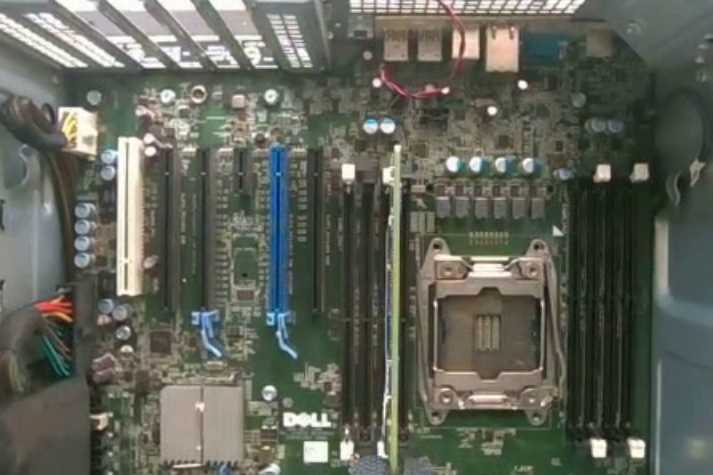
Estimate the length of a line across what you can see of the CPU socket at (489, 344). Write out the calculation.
Actual span ~ 8.3 cm
Edge pixels: (489, 258), (489, 410)
Span in pixels = 410 - 258 = 152 px
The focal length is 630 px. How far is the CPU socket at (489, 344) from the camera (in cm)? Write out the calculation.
Depth = focal length * actual span / span in pixels = 630 * 8.3 / 152 = 34.4 cm
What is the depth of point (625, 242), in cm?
34.7
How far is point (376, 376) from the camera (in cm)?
34.7
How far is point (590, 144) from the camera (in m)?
0.348
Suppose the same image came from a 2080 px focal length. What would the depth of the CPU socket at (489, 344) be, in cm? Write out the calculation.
Depth = focal length * actual span / span in pixels = 2080 * 8.3 / 152 = 113.6 cm
